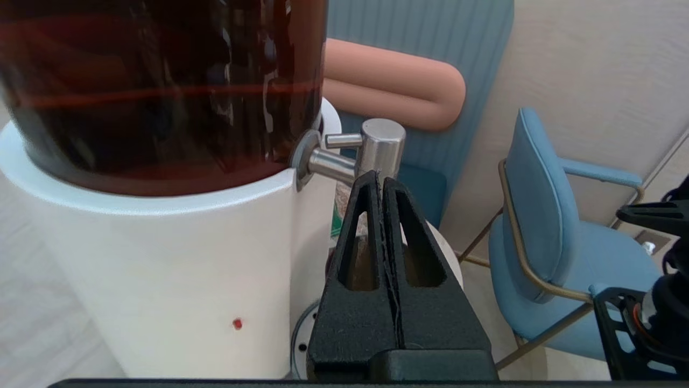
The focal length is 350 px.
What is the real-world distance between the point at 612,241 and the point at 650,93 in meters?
0.449

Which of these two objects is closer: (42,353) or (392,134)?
(392,134)

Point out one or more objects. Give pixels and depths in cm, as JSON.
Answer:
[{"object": "blue chair", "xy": [543, 253], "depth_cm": 70.7}, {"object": "silvery tap", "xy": [371, 151], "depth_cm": 20.5}]

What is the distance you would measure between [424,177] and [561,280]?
2.114 ft

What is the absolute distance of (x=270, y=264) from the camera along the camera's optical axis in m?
0.249

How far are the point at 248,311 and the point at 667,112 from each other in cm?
128.2

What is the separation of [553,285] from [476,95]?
63.1 centimetres

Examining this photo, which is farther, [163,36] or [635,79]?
[635,79]

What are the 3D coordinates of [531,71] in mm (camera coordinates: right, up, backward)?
(551, 370, -1030)

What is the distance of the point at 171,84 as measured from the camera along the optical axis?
0.539 feet

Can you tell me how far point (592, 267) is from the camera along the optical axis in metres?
1.005

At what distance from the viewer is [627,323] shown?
19.31 inches

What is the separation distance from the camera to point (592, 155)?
112.1 cm

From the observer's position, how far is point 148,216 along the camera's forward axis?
0.595 ft

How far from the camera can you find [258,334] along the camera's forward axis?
0.284 metres

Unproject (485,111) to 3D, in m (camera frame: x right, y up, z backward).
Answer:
(0.456, 0.279, -1.133)

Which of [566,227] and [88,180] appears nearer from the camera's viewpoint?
[88,180]

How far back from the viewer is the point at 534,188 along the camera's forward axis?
0.751 m
